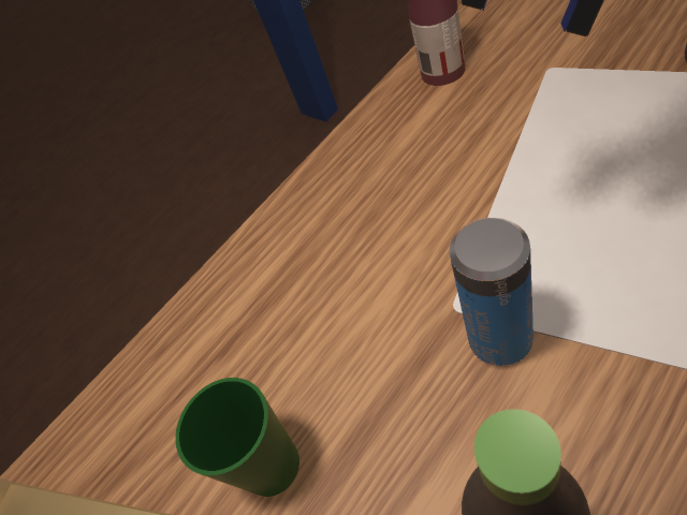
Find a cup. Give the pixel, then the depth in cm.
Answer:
(232, 433), 45.4 cm

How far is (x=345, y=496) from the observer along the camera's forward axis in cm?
43.7

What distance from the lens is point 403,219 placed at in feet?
1.936

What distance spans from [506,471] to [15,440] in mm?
1667

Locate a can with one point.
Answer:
(495, 289)

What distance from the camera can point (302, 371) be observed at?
0.514m

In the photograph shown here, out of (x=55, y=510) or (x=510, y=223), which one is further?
(x=55, y=510)

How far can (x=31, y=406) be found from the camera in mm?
1565

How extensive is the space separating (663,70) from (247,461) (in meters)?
0.589

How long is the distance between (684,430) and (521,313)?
0.142 meters

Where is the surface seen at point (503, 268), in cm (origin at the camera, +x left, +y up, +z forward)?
(-10.3, -0.7, 36.0)

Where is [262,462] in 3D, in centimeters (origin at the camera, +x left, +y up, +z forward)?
(5.7, -14.5, 39.4)

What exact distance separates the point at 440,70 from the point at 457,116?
0.070 metres

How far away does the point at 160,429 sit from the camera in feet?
1.703

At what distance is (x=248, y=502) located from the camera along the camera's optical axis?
45.5 centimetres

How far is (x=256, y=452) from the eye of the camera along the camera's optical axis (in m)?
0.378

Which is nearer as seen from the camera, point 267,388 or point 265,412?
point 265,412

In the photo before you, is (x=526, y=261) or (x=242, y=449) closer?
(x=526, y=261)

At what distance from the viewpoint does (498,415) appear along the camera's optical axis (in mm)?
211
